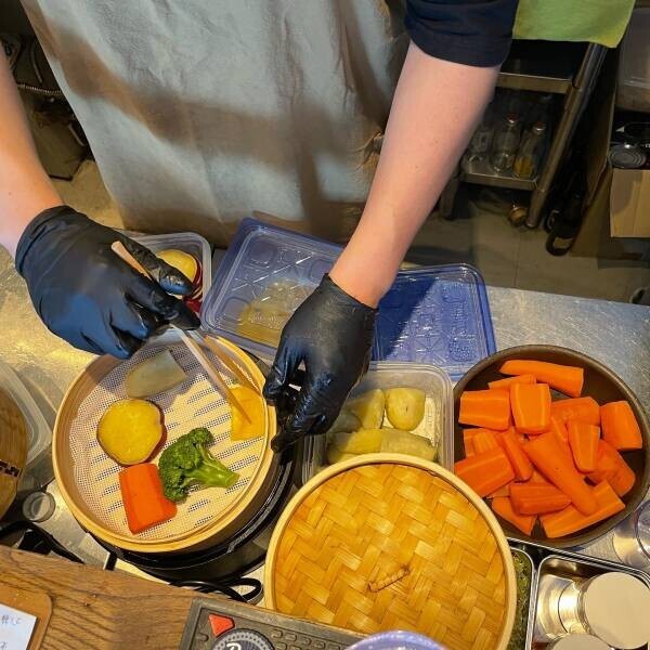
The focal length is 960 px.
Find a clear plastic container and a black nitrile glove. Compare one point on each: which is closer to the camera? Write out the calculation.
Clear plastic container: pixel (430, 420), depth ~ 96.3 cm
Black nitrile glove: pixel (96, 284), depth ~ 82.2 cm
Comparison: 82.2 < 96.3
Closer: black nitrile glove
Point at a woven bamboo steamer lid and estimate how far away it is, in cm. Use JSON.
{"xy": [394, 554], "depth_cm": 77.6}
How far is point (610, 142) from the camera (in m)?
1.32
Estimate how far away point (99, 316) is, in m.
0.82
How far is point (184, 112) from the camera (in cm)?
95.4
